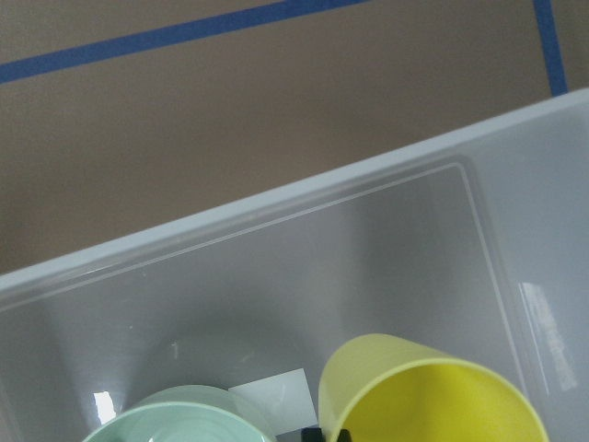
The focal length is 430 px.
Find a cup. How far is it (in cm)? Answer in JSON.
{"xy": [469, 405], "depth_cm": 20.6}
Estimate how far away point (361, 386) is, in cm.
17.3
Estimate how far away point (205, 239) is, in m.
0.234
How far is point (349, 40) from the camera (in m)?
0.234
